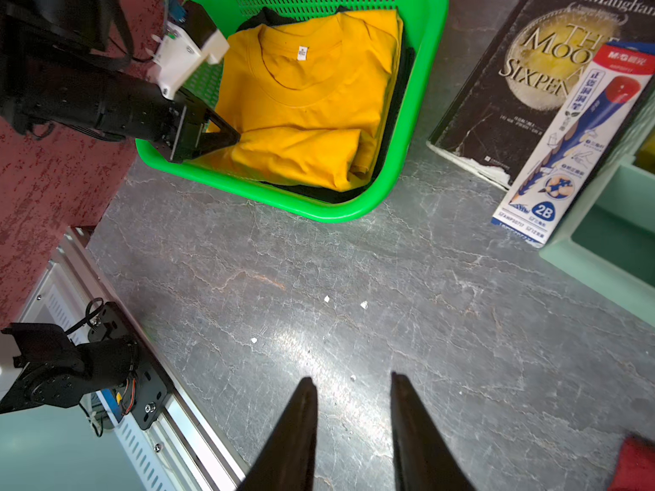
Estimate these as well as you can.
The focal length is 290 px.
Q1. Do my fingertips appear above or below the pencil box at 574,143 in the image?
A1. below

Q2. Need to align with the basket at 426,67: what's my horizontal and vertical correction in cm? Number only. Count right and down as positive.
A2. [6.8, -9.5]

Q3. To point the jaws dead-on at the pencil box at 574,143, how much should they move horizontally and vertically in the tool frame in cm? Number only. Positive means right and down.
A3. [20.2, -3.7]

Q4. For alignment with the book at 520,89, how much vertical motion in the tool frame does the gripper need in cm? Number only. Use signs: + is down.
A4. -7.6

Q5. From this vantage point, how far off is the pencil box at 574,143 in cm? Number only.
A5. 26.0

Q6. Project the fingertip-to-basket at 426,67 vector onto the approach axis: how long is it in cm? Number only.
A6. 23.7

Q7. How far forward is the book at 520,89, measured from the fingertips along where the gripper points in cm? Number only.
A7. 27.4

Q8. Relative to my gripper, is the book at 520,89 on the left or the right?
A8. right

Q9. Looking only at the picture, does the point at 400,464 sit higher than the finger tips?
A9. no

